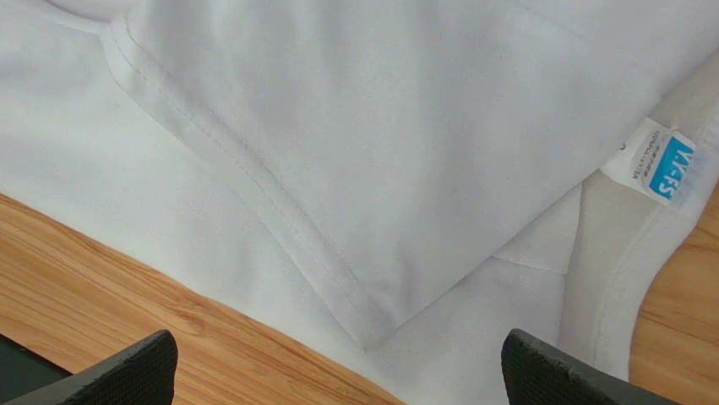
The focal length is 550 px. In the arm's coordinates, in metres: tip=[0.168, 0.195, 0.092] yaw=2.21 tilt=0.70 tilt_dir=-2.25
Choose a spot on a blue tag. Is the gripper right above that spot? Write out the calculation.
Blue tag: pixel (665, 167)
Where the gripper would land: (384, 275)
Offset right in the image ≈ 0.102 m
Offset up in the image ≈ 0.043 m
Image right, in the arm's axes = (cos(yaw), sin(yaw)) = (cos(2.21), sin(2.21)) = (-0.597, 0.803)
Image up, in the arm's axes = (-sin(yaw), cos(yaw)) = (-0.803, -0.597)
Move = offset right × image right + offset up × image up = 0.102 × (-0.597, 0.803) + 0.043 × (-0.803, -0.597) = (-0.095, 0.056) m
Goal = tip + move = (0.168, 0.195) + (-0.095, 0.056) = (0.073, 0.251) m
Distance to move = √((-0.095)² + 0.056²) = 0.110 m
Lined up (within 0.02 m)? 0.110 ≥ 0.02, so no
